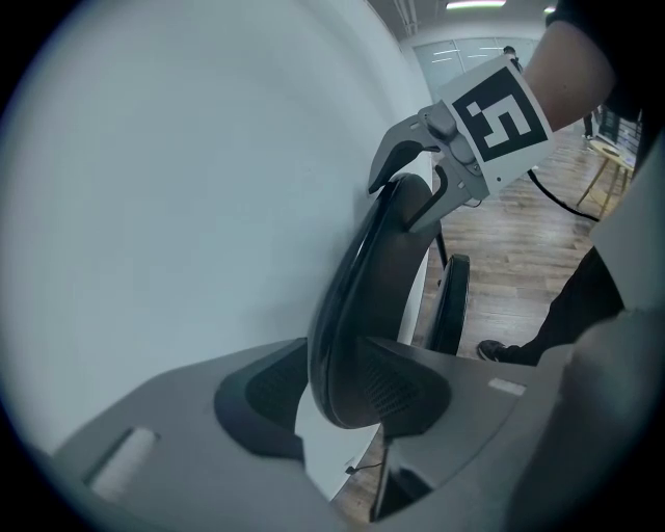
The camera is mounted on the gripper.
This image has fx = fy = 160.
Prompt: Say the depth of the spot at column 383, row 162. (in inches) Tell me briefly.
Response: The distance from the camera to the spot at column 383, row 162 is 6.1 inches.

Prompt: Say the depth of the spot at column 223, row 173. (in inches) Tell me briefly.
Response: The distance from the camera to the spot at column 223, row 173 is 3.1 inches.

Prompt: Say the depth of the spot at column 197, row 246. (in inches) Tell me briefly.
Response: The distance from the camera to the spot at column 197, row 246 is 2.9 inches.

